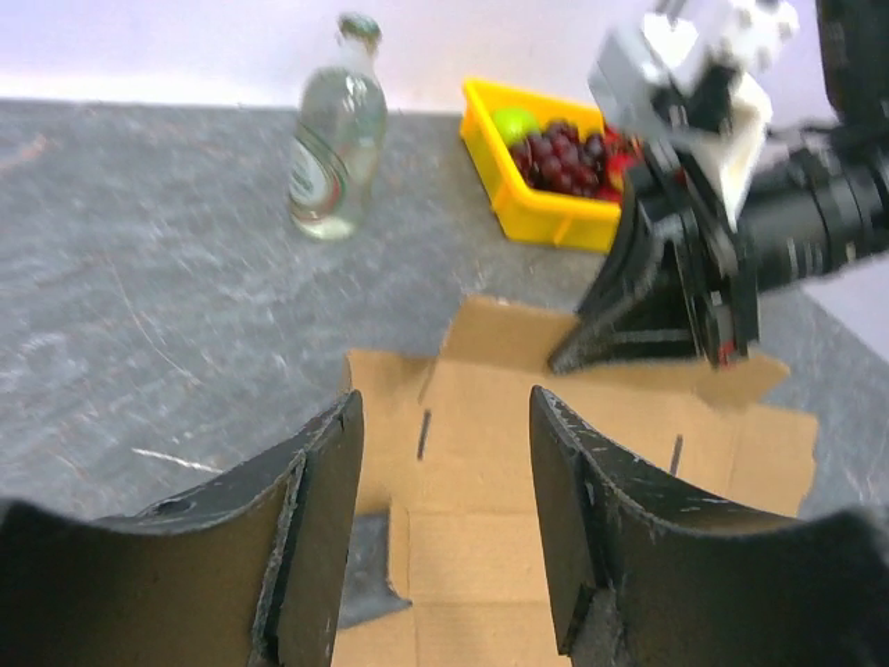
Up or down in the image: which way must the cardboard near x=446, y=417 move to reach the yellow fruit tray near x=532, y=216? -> Up.
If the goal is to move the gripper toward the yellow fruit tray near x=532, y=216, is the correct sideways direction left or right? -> Right.
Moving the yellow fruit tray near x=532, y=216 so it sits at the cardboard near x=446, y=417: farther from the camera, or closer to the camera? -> Closer.
